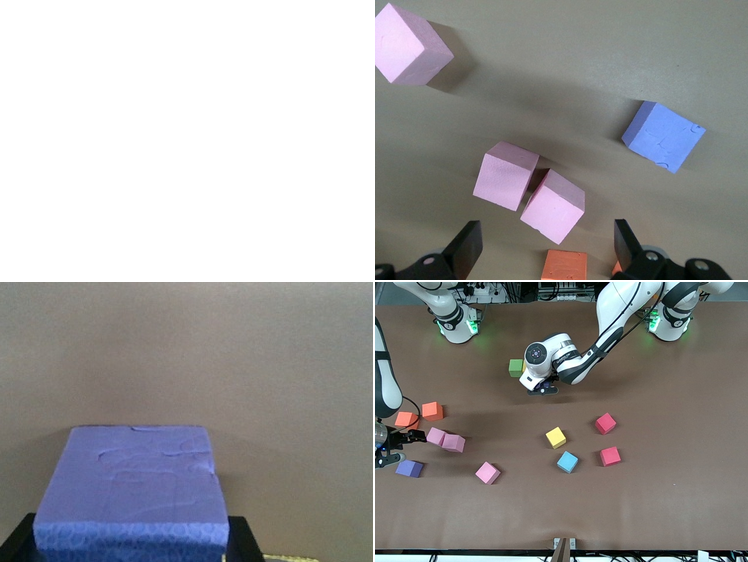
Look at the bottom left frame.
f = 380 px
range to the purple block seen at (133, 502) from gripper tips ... 4.8cm.
